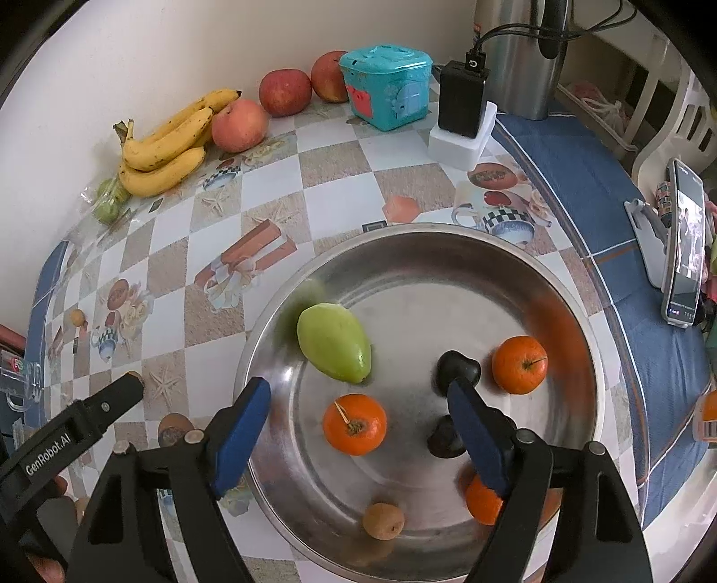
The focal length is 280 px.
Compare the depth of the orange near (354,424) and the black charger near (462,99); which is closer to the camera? the orange
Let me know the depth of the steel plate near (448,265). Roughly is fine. 7 inches
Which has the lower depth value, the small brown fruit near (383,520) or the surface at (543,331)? the small brown fruit near (383,520)
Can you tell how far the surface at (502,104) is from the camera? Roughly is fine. 10 inches
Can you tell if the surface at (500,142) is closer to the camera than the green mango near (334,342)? no
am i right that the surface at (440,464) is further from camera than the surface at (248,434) yes
